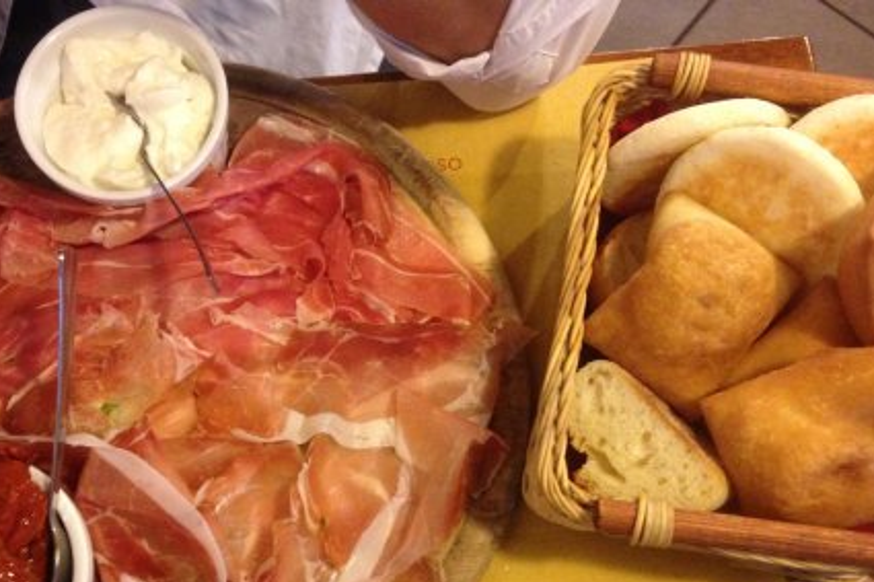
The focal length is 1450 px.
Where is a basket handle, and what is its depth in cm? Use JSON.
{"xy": [776, 539], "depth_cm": 56.5}
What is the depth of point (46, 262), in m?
0.667
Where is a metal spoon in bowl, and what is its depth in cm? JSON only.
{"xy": [58, 441], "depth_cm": 59.7}
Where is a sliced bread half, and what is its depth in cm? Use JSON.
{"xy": [638, 445], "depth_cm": 60.8}
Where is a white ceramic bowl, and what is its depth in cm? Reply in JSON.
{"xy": [110, 27], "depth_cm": 67.8}
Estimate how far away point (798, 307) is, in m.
0.624
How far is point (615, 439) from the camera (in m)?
0.609
